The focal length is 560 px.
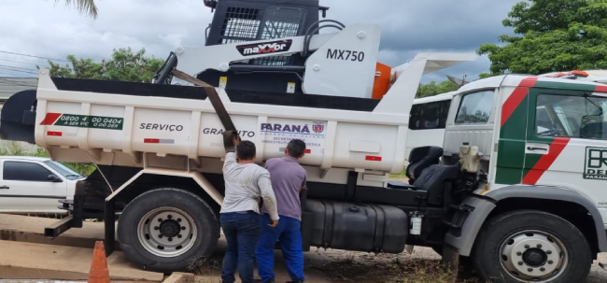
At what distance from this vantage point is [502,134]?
5.80 meters

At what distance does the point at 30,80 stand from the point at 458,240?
3035 cm

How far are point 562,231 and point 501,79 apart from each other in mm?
1700

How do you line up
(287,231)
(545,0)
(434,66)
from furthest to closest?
1. (545,0)
2. (434,66)
3. (287,231)

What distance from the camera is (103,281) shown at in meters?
4.40

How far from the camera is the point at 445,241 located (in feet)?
20.6

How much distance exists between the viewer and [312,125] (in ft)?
18.9

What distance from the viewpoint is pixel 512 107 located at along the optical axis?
581 centimetres

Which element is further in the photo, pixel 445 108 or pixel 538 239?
pixel 445 108

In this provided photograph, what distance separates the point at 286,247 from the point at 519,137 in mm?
2669

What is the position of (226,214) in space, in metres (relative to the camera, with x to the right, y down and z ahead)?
(-0.69, 0.66, 5.00)

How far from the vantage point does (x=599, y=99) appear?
5788mm

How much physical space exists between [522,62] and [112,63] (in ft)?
60.8

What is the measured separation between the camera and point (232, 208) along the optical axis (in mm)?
4966

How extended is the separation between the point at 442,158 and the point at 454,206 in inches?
42.0

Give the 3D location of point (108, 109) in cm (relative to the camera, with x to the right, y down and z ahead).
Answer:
(-204, -33, 582)

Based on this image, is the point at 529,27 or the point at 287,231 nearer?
the point at 287,231

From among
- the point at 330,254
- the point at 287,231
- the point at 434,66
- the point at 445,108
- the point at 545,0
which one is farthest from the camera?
the point at 545,0

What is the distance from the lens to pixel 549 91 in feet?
19.1

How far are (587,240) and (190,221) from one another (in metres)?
4.26

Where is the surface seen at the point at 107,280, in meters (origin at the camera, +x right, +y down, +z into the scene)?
(-1.57, 1.11, 4.45)

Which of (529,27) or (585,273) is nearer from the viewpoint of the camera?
(585,273)

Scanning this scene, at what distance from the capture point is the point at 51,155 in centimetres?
623
